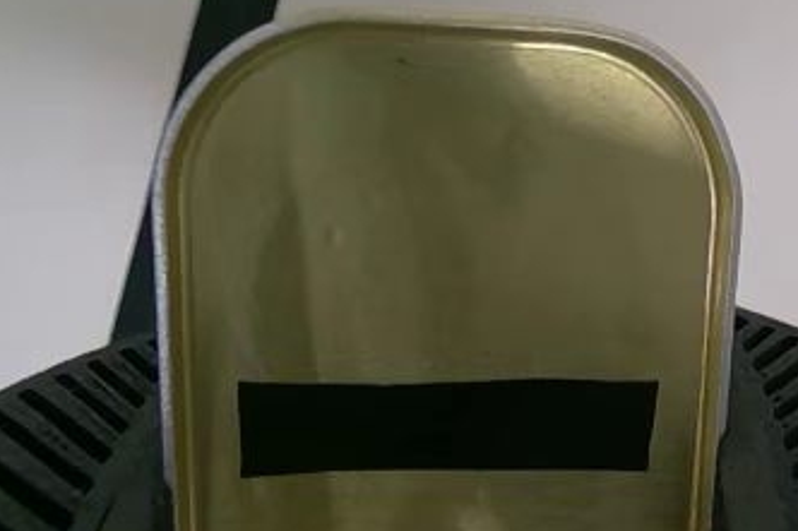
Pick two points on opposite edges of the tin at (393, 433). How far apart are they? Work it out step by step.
Actual size ≈ 5.5 cm
Opposite edges: (164, 433), (722, 433)
Size in pixels = 722 − 164 = 558 px
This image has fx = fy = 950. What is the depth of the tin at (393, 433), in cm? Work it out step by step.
Depth = focal length × actual size ÷ size in pixels = 950 × 5.5 ÷ 558 = 9.4 cm
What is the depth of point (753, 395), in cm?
10.0
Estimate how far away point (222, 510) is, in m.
0.09
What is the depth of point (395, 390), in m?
0.09
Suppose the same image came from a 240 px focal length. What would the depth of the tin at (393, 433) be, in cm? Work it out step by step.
Depth = focal length × actual size ÷ size in pixels = 240 × 5.5 ÷ 558 = 2.4 cm
